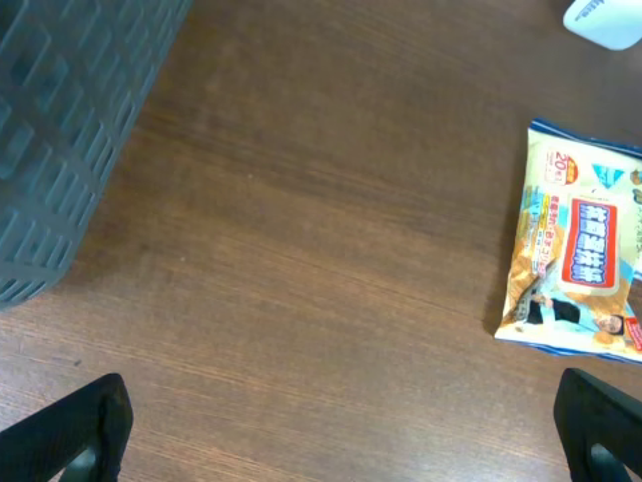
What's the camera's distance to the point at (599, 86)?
It's roughly 18.4 inches from the lens.
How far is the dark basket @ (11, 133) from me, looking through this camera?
Roughly 7.6 inches from the viewpoint.
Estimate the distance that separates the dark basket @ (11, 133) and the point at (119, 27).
My estimate is 3.8 inches.
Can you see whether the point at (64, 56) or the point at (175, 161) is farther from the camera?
the point at (175, 161)
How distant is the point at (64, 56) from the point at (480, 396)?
It's about 15.1 inches.
